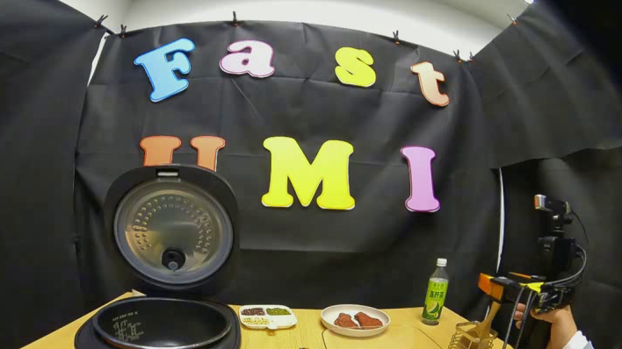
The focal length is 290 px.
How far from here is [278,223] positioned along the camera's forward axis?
0.985 m

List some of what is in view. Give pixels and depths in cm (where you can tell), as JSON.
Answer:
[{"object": "rice cooker", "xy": [160, 345]}, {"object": "wire chopstick holder", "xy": [471, 345]}, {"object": "small divided dish", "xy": [268, 316], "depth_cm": 66.7}]

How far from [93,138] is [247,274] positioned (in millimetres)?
857

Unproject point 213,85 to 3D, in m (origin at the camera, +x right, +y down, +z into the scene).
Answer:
(-0.365, -0.428, 1.042)

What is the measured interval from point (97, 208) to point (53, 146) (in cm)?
32.8

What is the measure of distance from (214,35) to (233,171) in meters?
0.742

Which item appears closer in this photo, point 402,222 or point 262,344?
point 262,344

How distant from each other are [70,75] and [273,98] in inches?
32.98

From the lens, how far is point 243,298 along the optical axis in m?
0.889

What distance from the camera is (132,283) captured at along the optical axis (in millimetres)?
367

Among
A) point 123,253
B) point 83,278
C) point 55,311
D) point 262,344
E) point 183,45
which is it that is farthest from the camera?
point 183,45

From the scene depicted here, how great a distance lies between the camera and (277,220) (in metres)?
0.987

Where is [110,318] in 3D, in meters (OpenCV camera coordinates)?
(-0.282, 0.226, 0.271)

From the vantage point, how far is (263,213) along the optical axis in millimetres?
982

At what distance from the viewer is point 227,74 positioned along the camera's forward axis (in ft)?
3.478

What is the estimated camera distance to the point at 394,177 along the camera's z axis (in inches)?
43.15

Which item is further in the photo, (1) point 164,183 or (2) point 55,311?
(2) point 55,311

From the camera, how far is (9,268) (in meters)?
0.426
